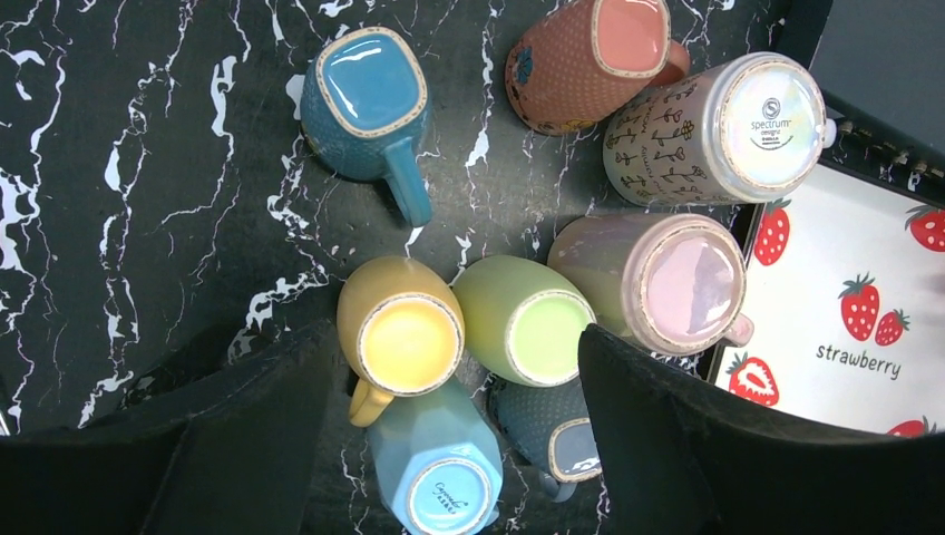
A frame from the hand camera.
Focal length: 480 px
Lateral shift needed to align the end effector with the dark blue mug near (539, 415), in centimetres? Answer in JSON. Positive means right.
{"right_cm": 5.2}

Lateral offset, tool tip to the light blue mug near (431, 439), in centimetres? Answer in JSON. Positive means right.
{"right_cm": -1.5}

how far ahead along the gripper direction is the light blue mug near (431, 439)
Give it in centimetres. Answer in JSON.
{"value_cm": 1.7}

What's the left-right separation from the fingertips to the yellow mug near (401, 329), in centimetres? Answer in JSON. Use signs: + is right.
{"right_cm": -3.0}

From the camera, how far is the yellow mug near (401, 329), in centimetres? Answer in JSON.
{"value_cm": 25.3}

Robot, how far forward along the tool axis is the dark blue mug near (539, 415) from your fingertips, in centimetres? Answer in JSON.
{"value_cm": 4.7}

